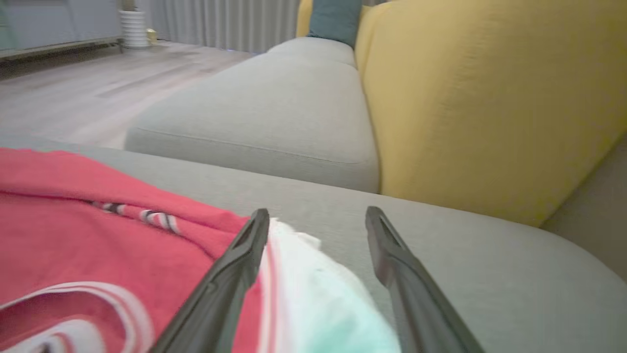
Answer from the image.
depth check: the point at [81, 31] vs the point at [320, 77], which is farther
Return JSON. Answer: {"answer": "point at [81, 31]"}
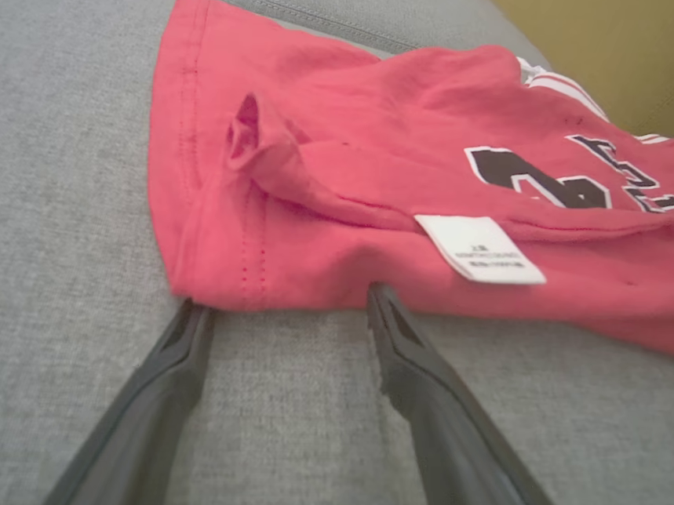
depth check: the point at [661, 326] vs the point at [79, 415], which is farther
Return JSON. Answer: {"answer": "point at [661, 326]"}
